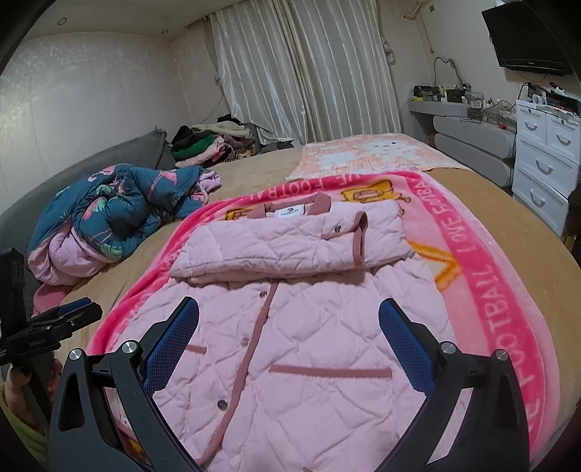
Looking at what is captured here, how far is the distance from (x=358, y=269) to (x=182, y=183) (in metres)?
0.939

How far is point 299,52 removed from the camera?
6.429ft

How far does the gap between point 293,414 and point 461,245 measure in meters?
0.417

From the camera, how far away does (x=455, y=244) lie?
1.174ft

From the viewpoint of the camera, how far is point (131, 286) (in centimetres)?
58.8

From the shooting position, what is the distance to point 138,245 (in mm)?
847

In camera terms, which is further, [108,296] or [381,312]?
[108,296]

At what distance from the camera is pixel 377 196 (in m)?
0.609

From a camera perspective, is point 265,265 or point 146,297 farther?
point 146,297

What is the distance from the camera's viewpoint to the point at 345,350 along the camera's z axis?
24.0cm

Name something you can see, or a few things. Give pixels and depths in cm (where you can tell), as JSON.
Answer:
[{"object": "folded sleeve band", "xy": [290, 246]}, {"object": "jacket", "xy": [308, 349], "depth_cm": 25.5}]

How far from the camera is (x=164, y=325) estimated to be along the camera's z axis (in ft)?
0.268

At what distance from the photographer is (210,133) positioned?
2.137 meters

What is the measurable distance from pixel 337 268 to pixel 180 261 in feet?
1.160

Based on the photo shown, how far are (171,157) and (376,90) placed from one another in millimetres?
2506

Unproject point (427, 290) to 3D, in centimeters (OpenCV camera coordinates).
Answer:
(20.0, 7.5, 27.2)

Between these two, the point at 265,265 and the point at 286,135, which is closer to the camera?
the point at 265,265

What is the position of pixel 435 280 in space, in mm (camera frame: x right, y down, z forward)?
(243, 69, 308)
